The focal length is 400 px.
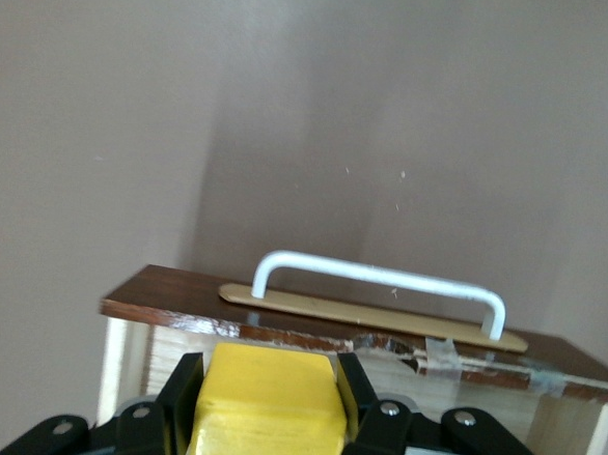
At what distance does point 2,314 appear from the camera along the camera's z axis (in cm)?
39.9

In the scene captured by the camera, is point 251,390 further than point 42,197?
No

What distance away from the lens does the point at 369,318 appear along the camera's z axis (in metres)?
0.26

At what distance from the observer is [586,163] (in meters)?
0.40

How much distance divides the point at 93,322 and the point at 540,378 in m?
0.39

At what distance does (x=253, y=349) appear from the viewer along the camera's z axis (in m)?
0.16

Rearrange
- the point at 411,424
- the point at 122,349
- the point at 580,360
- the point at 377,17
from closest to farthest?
the point at 411,424 → the point at 122,349 → the point at 580,360 → the point at 377,17

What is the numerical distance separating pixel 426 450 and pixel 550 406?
0.828 feet

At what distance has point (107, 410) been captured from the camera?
0.24m

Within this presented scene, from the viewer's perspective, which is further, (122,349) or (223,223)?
(223,223)

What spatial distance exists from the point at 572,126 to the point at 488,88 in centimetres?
9.3

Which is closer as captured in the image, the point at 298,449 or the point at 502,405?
the point at 298,449

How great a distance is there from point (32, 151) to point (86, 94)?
2.98 inches

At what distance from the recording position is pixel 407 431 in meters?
0.10

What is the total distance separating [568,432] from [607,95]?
30.7cm

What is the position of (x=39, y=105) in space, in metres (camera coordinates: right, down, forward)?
(-0.242, -0.112, 0.360)

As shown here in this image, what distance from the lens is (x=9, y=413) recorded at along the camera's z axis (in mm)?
420

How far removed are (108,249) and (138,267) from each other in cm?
3.4

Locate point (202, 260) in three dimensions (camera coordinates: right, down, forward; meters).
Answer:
(-0.101, 0.033, 0.399)

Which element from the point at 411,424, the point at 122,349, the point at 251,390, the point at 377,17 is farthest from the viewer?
the point at 377,17

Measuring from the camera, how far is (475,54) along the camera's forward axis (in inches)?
14.56

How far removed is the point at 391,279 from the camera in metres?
0.25

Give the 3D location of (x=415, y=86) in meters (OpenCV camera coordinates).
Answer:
(0.104, -0.131, 0.373)
